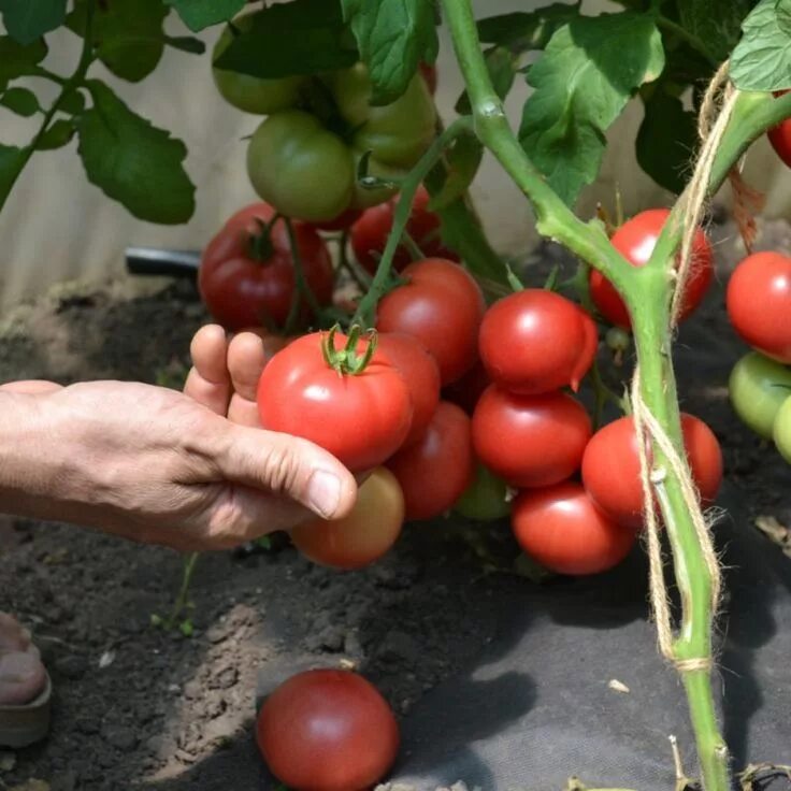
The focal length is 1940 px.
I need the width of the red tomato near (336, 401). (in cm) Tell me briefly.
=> Roughly 7.2 cm.
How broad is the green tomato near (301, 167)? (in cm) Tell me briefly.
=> roughly 6.7 cm
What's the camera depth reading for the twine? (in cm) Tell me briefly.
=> About 90.9 cm from the camera.
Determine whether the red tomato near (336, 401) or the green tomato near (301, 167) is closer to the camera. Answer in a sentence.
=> The red tomato sits closer.
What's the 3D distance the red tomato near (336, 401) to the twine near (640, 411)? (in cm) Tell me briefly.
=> Somewhere around 14.4 cm.
